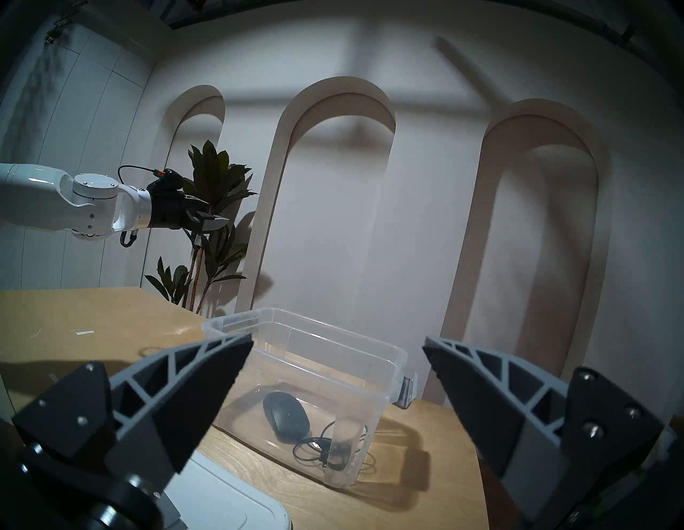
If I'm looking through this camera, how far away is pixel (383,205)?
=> 1.48 metres
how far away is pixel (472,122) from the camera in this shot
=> 1.35 metres
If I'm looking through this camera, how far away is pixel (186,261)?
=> 2.11 metres
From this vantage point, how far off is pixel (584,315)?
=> 1.23 metres
